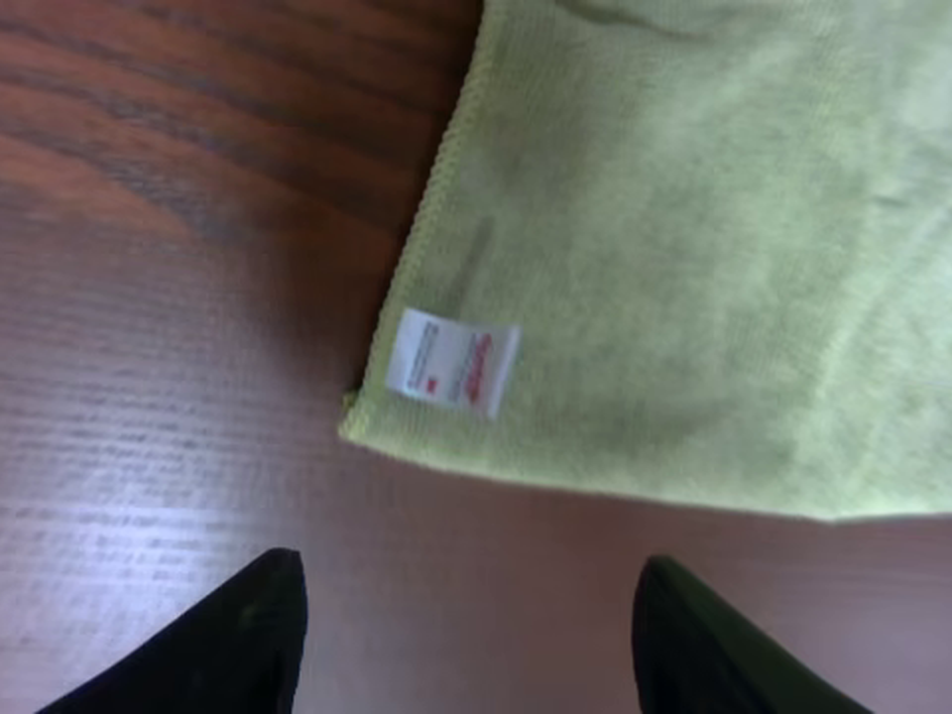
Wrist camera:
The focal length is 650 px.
Quick one: depth of the cloth seen at column 762, row 191 in millimetres? Roughly is fine.
Answer:
186 mm
In this image, is the small white tag seen at column 453, row 356 narrower than 50 mm?
Answer:
yes
How far is the small white tag seen at column 453, row 356 from where the picture was taken in millimetres? Roughly is fine.
Answer:
171 mm
